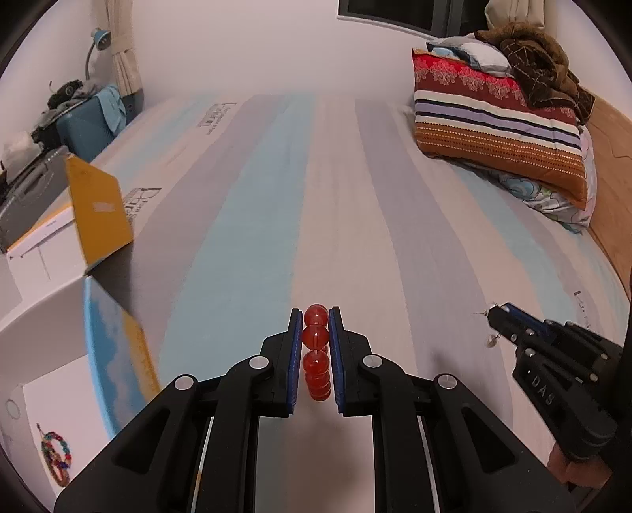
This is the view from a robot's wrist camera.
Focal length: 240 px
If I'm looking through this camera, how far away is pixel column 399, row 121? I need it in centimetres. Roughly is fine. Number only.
78
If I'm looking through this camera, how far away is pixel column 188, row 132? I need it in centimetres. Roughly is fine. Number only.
67
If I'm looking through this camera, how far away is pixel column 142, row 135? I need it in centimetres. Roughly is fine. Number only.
65
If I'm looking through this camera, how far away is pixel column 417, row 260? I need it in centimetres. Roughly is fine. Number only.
36
